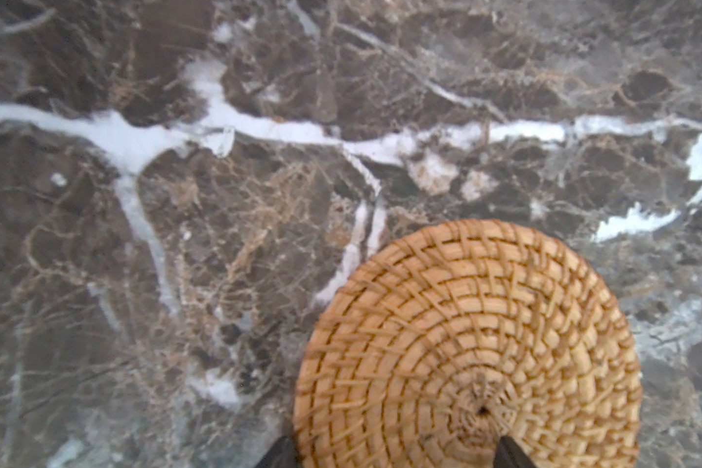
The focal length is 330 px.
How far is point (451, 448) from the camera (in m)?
0.097
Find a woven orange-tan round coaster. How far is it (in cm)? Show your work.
Pixel: (472, 342)
Edge pixels: (296, 390), (641, 390)
Size in pixels = 641 - 296 = 345 px
Real size ≈ 10.5 cm
Depth = focal length × real size / size in pixels = 330 × 10.5 / 345 = 10.0 cm
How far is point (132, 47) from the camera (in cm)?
8.8
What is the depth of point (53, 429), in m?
0.092
